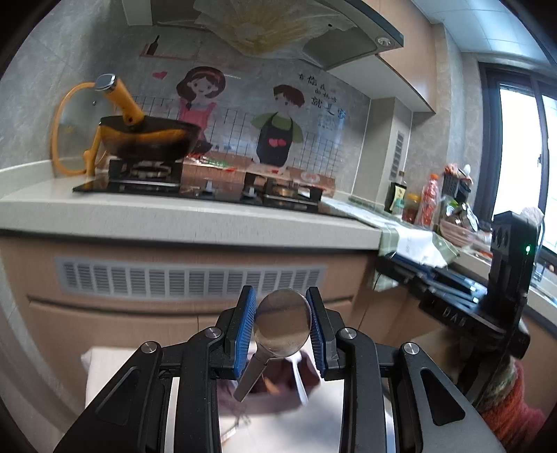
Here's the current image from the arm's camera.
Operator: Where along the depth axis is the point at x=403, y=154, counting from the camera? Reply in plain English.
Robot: The camera is separated from the point at x=403, y=154 by 102.3 centimeters.
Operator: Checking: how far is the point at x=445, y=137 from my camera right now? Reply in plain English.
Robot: The point at x=445, y=137 lies at roughly 79.9 centimeters from the camera.
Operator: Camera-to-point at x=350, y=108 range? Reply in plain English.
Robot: The range from the camera to the point at x=350, y=108 is 99.5 centimeters.
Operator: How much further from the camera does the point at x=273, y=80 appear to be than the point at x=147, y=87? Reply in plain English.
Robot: With the point at x=147, y=87 set to zero depth, the point at x=273, y=80 sits at 20.5 centimeters.
